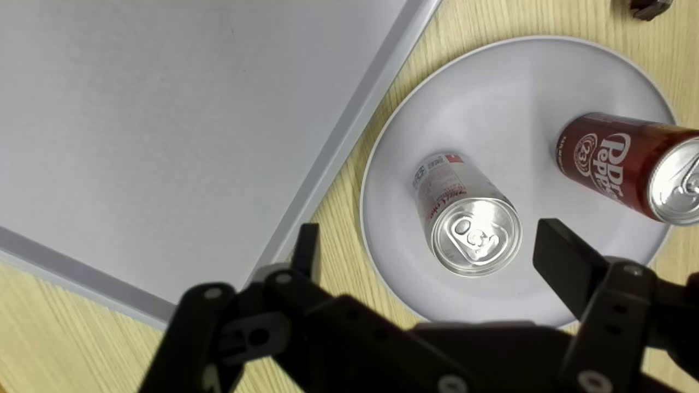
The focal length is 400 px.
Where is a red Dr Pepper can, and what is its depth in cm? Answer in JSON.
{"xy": [622, 164], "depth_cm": 24.8}
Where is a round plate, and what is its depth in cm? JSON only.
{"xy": [507, 98], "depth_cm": 31.4}
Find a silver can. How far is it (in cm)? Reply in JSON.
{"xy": [469, 218], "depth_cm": 23.2}
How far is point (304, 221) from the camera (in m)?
0.332
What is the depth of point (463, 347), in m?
0.087
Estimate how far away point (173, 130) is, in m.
0.321
